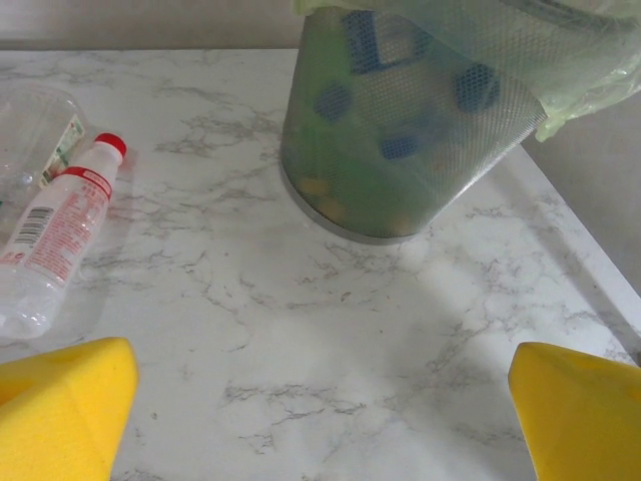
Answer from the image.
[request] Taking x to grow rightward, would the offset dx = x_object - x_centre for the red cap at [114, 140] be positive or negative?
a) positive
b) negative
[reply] b
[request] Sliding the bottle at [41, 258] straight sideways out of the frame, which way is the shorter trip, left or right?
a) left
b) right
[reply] a
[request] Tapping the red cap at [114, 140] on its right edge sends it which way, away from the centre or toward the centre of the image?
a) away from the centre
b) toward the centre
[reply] a
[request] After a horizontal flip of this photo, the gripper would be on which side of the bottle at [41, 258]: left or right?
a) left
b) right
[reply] a
